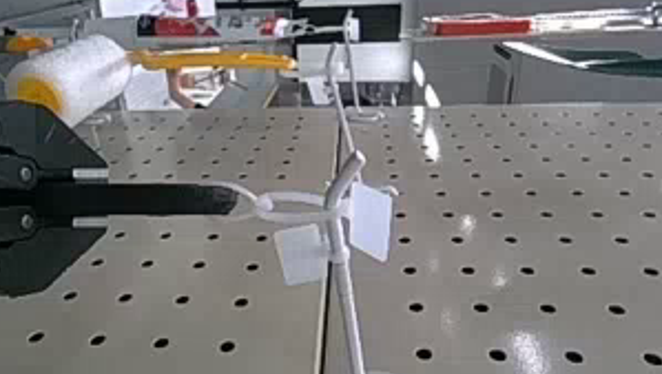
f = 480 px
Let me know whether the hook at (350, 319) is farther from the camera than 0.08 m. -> yes
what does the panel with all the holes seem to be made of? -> it looks like painted metal.
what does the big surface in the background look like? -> it's a light grey surface covered in rows of small dark holes.
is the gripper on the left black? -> yes, it's black
